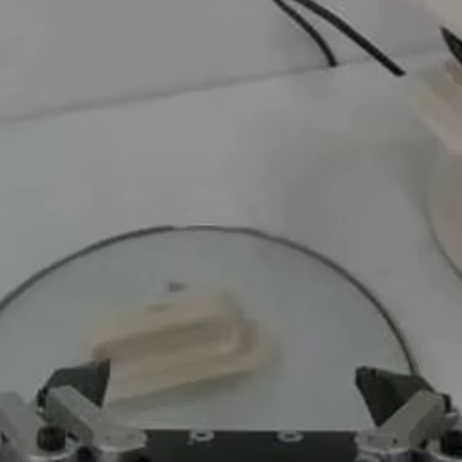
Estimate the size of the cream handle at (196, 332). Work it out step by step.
Actual size ~ 9.2 cm
Endpoints: (90, 358), (255, 318)
Size in the image = sqrt((255 - 90)**2 + (358 - 318)**2) = 170 px
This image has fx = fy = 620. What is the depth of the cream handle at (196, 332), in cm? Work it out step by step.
Distance from the camera = focal length * actual size / size in the image = 620 * 9.2 / 170 = 33.6 cm
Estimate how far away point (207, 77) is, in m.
0.639
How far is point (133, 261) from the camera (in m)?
0.437
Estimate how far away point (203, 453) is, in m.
0.155
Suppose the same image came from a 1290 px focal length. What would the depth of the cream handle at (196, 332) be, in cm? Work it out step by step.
Distance from the camera = focal length * actual size / size in the image = 1290 * 9.2 / 170 = 69.8 cm
